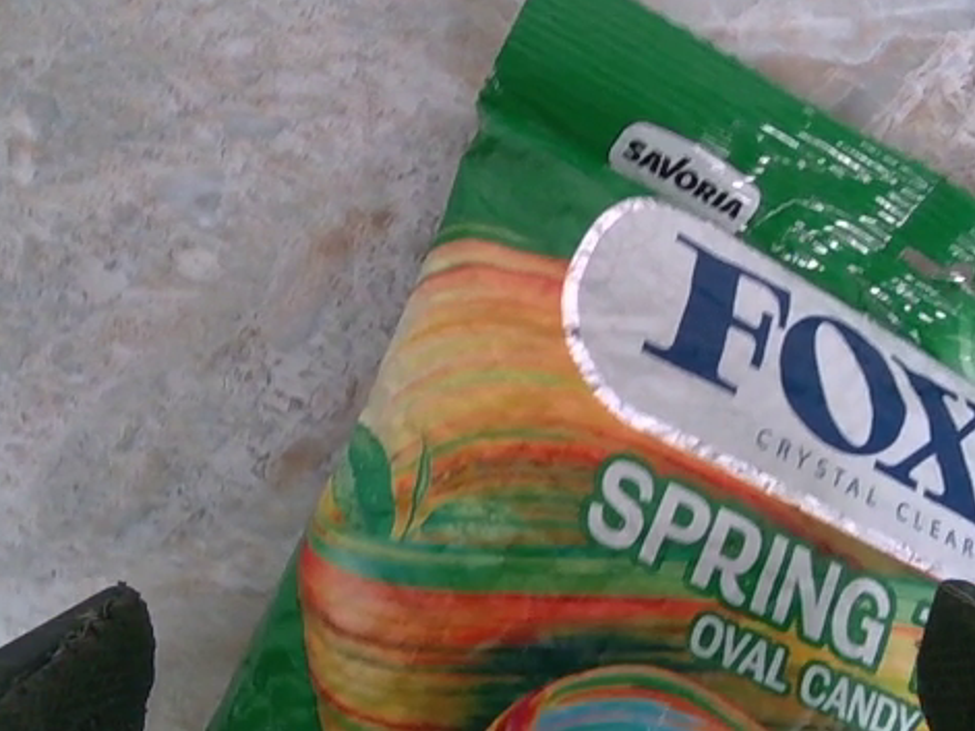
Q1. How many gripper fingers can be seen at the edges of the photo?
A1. Two

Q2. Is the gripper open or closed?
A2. Open

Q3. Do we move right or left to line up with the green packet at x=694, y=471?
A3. right

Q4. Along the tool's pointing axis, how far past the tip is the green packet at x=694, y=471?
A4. roughly 14 mm

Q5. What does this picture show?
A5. A green and orange bag of Fox's Spring oval candy lies on a mottled, stone-like surface, with dark gripper tips at the bottom corners.

